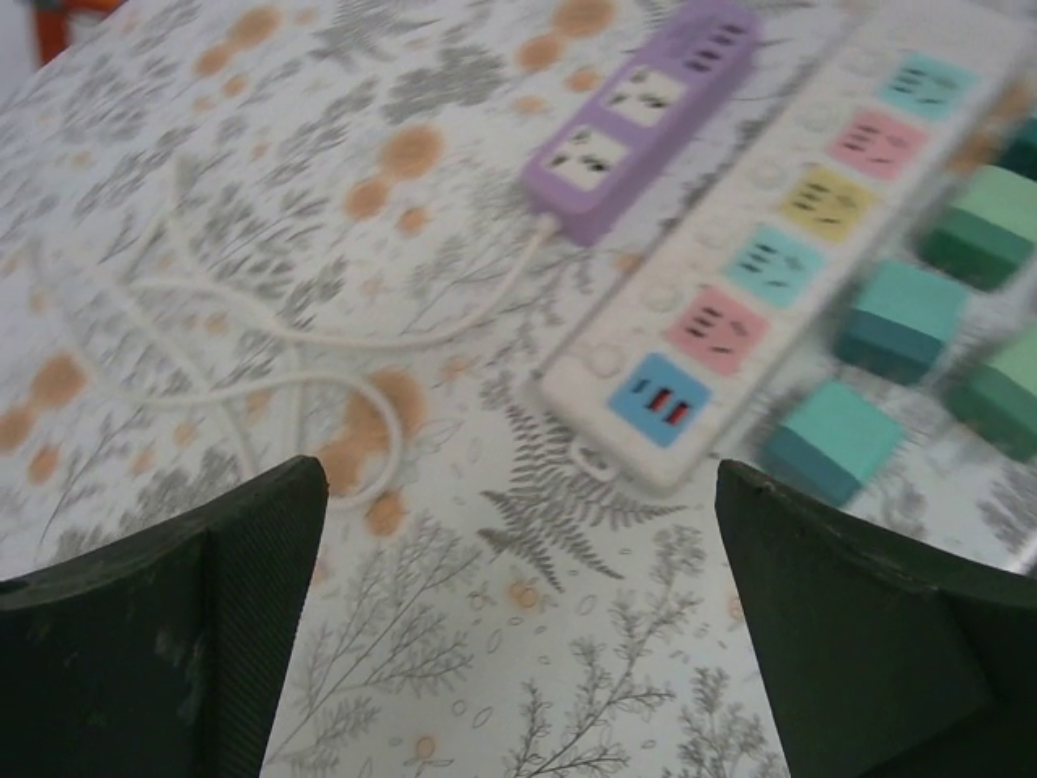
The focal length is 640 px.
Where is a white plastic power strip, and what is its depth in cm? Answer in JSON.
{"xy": [668, 360], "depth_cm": 28.8}
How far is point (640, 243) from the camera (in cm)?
34.7
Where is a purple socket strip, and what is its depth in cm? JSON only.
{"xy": [595, 166], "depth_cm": 33.3}
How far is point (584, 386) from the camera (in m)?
0.292
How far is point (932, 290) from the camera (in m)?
0.279
